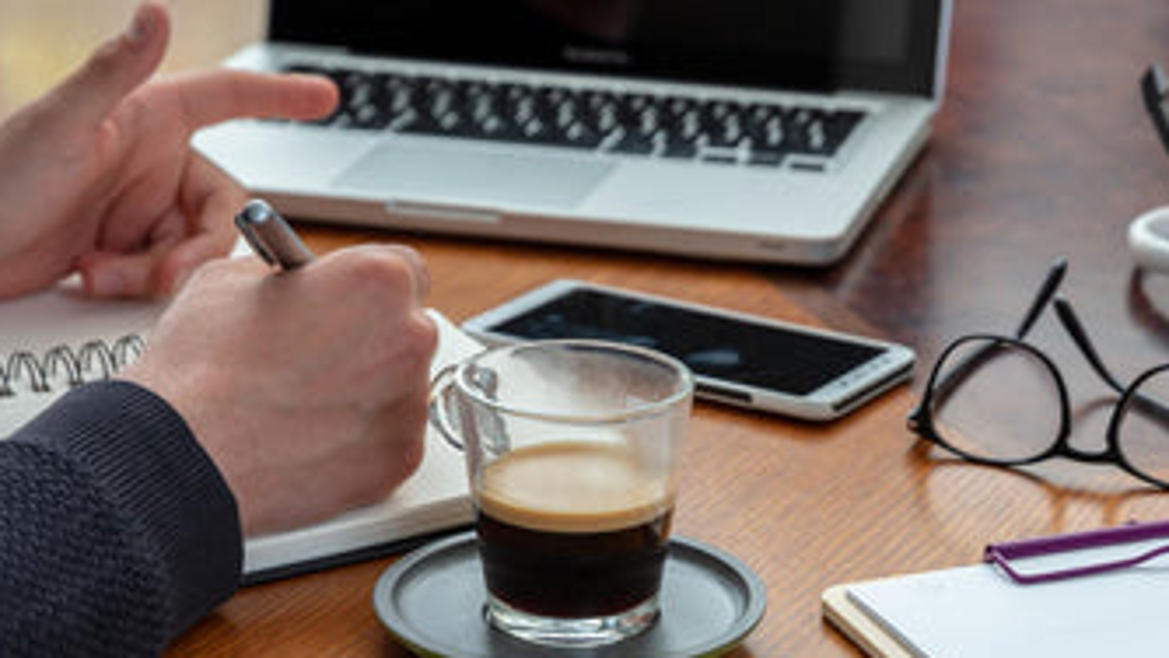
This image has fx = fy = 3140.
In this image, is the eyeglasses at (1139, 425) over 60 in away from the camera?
no

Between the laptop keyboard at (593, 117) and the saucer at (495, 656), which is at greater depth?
laptop keyboard

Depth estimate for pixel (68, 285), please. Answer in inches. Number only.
45.4

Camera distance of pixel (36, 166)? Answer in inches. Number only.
44.2

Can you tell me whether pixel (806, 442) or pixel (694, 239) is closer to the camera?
pixel (806, 442)

